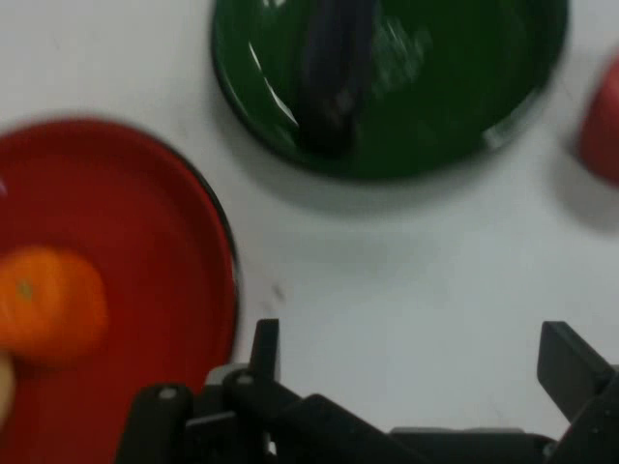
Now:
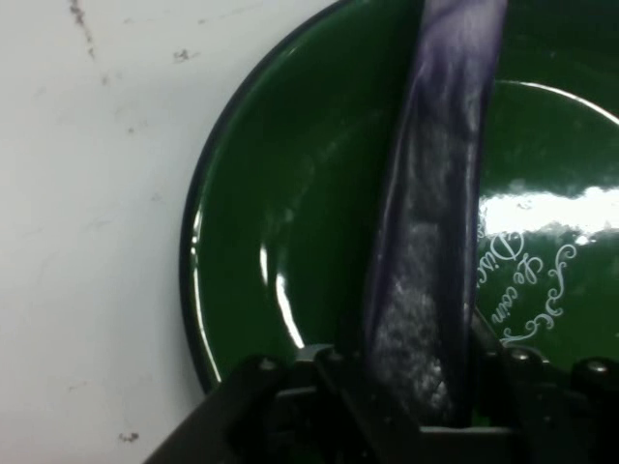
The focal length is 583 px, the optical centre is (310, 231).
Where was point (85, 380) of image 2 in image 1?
[152, 95]
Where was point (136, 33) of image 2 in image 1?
out of view
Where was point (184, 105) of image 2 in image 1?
out of view
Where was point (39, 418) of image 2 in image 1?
[126, 113]
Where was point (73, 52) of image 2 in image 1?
out of view
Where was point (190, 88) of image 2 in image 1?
out of view
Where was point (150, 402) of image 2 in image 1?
[187, 107]
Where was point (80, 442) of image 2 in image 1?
[148, 125]
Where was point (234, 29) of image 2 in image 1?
out of view
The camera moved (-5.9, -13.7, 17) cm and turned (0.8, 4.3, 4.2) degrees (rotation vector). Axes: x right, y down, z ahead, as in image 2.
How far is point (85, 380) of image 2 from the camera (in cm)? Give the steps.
Match in image 1: (152, 95)
Lens distortion: small
With the camera's turn undone = (152, 95) rotated by (-0.8, -4.3, -4.2) degrees = (95, 114)
Parallax in y = 114 - 380 = -266 px
Pixels from centre = 114 - 231 = -117 px
Depth = (focal length * move down - pixels from centre * move ahead) / parallax = (583 * (-13.7) - (-117) * 17) / (-266) = (-7987.1 - (-1989)) / (-266) = -5998.1 / (-266) = 22.5 cm
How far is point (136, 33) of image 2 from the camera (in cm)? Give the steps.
Match in image 1: out of view, so can't triangulate
Depth ≈ 26.4 cm
